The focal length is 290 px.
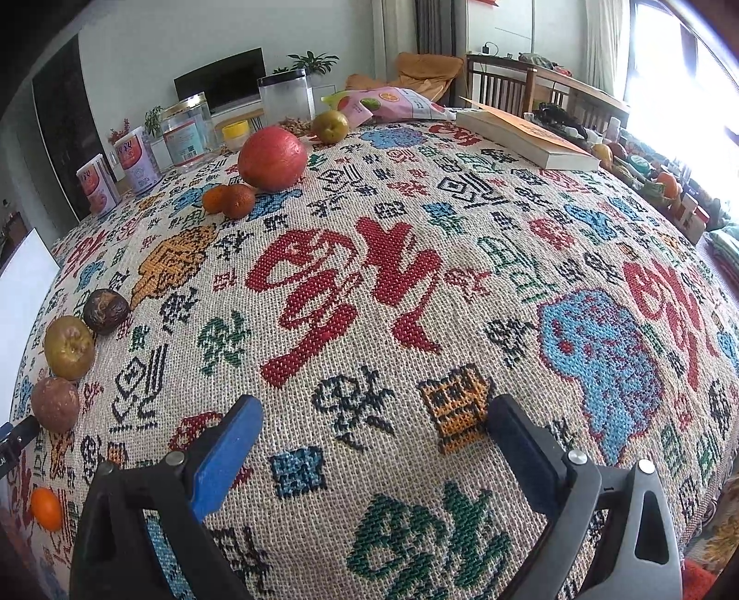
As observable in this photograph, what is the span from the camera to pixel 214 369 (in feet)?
0.427

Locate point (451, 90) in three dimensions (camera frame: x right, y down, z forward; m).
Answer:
(0.644, -1.878, 1.731)

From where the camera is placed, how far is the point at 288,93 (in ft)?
1.044

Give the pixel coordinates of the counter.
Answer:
[416,300]

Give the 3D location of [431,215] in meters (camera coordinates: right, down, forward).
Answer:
(0.043, -0.077, 0.201)

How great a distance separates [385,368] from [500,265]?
101 mm

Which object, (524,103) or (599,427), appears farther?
(524,103)

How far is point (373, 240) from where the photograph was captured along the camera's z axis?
185mm

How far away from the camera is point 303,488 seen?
96mm

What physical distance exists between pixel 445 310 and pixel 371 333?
0.134 ft

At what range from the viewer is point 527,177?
249mm

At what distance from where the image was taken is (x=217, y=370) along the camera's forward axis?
13.0cm

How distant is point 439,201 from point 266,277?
5.75 inches

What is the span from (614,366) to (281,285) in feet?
0.662

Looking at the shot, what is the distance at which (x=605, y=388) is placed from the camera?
0.355 feet

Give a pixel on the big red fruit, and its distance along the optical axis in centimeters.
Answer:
(273, 159), 20.8 centimeters

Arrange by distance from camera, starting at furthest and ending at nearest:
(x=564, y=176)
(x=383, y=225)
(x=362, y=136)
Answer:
1. (x=362, y=136)
2. (x=564, y=176)
3. (x=383, y=225)

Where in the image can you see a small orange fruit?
(46, 508)

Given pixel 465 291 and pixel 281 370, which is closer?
pixel 281 370

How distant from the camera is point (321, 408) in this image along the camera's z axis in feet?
0.385
